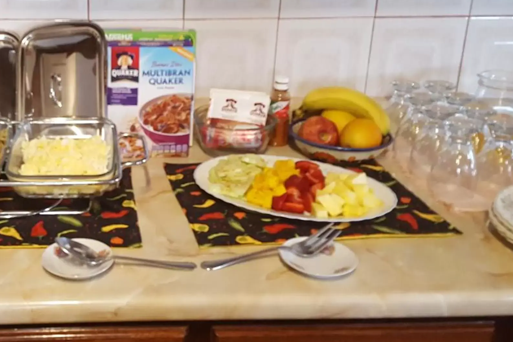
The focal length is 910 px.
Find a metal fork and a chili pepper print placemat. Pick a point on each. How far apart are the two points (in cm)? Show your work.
Metal fork: pixel (295, 248), depth ≈ 138.4 cm
Chili pepper print placemat: pixel (280, 231), depth ≈ 145.4 cm
Gap across the image ≈ 2.1 cm
Depth gap = 145.4 − 138.4 = 7.0 cm
Total distance = √(gap across the image² + depth gap²) = √(2.1² + 7.0²) = 7.3 cm
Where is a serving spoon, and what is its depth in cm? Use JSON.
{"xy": [104, 257], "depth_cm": 135.3}
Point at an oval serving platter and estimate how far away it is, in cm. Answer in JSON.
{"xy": [326, 170], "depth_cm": 165.3}
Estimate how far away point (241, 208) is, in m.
1.52
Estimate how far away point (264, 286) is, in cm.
131.3
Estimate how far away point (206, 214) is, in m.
1.50
